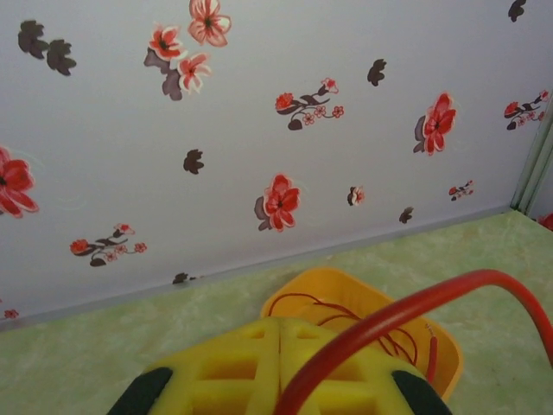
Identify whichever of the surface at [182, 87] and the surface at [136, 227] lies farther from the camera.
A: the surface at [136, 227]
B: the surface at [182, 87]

A: the surface at [136, 227]

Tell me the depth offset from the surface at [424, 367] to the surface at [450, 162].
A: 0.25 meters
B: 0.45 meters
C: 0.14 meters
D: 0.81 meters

A: 0.25 meters

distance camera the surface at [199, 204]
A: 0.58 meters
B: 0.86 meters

A: 0.58 meters

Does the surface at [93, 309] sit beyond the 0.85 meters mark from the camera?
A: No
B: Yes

A: No

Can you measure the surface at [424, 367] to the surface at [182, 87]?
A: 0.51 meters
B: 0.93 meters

A: 0.51 meters

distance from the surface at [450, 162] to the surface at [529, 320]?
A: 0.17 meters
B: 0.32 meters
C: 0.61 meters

B: 0.32 meters

